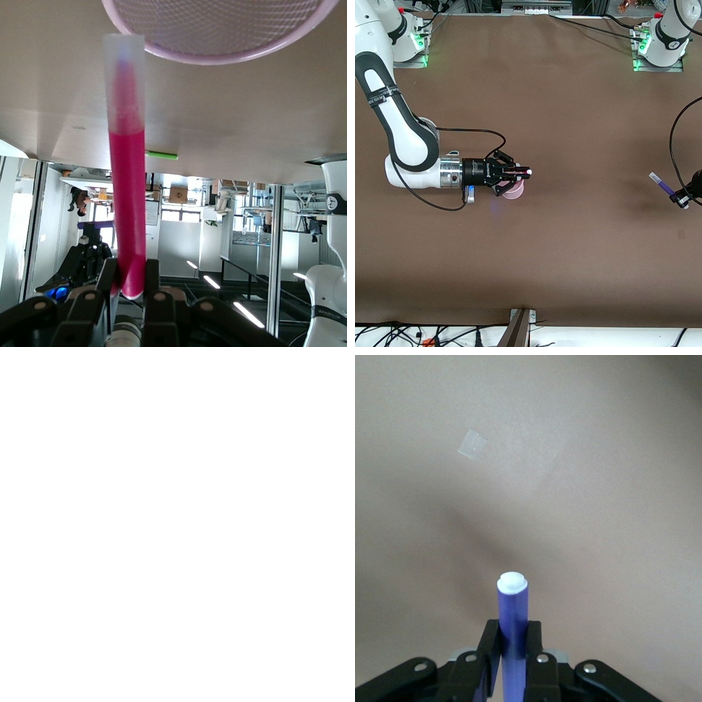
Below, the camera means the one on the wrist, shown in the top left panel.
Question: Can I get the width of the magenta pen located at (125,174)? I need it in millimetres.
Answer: Looks like 15 mm.

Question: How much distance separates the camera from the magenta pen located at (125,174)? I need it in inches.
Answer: Close to 4.9 in.

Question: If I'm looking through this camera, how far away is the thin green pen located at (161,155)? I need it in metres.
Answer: Estimated at 0.853 m.

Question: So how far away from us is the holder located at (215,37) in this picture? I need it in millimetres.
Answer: Its depth is about 153 mm.

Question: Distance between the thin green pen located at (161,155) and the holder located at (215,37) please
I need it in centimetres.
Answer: Best guess: 70.0 cm.

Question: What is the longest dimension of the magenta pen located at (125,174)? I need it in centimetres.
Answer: About 12.4 cm, I think.

